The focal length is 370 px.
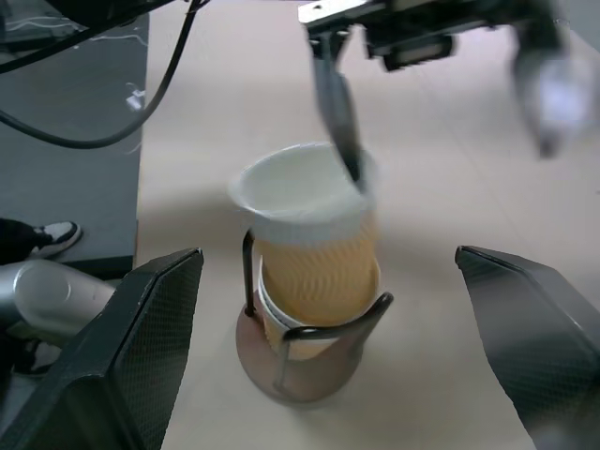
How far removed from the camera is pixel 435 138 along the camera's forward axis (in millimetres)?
472

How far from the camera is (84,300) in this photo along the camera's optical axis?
1.377 feet

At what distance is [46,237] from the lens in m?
1.129

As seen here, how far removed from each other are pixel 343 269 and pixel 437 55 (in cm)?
11.4

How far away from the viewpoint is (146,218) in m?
0.368

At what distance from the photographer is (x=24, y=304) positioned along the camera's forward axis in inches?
14.42

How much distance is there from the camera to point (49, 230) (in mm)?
1150

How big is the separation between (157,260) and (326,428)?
0.238 m

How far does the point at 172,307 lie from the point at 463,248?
7.7cm

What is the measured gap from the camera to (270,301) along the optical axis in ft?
0.728

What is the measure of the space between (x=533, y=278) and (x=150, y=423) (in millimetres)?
78

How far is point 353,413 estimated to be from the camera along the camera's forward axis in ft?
0.906

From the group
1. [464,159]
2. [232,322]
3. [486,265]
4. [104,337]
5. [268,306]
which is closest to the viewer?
[104,337]

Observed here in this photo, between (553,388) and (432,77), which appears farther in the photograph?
(432,77)

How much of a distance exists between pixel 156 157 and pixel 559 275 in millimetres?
411

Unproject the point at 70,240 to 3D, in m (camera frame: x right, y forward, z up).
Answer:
(-0.717, 1.172, -0.050)

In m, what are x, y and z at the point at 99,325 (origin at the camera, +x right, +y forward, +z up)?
(-0.034, 0.064, -0.018)

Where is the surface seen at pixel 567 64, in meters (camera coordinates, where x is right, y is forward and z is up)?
(0.115, 0.154, 0.068)

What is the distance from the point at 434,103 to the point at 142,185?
1.308 ft

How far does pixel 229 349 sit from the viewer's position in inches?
11.72

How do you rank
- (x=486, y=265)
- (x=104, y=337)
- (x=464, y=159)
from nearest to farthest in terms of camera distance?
(x=104, y=337)
(x=486, y=265)
(x=464, y=159)

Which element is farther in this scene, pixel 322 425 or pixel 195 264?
pixel 322 425
